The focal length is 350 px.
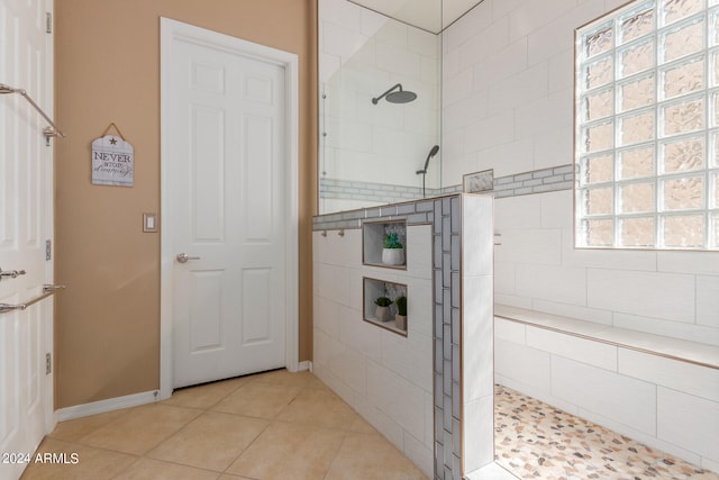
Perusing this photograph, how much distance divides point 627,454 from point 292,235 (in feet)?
7.18

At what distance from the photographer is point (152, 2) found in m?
2.10

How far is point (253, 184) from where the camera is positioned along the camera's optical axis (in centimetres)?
249

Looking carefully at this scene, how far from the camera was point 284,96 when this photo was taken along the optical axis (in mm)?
2607

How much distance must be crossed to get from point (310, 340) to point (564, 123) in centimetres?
229

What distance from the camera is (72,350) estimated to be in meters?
1.90

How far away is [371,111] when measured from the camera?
2125 mm

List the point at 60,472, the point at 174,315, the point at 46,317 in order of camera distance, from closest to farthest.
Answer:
the point at 60,472 < the point at 46,317 < the point at 174,315

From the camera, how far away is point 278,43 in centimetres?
251

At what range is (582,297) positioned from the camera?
2.14m

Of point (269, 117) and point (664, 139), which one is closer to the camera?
point (664, 139)

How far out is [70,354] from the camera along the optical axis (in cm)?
189

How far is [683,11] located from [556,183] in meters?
1.03

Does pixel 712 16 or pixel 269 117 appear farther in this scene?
pixel 269 117

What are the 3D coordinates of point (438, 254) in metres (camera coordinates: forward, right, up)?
(1.41, 0.32, -0.06)

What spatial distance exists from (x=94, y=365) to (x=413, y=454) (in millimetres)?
1785

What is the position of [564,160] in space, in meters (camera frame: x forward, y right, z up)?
(2.25, 1.32, 0.51)

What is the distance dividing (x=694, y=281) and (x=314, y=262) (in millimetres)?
2145

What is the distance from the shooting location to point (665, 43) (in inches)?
74.5

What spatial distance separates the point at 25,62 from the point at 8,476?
164 centimetres

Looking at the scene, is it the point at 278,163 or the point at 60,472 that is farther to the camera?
the point at 278,163

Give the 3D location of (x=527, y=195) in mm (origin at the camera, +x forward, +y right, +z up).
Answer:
(2471, 1188, 318)

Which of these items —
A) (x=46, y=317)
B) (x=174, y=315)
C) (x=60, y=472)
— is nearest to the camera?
(x=60, y=472)
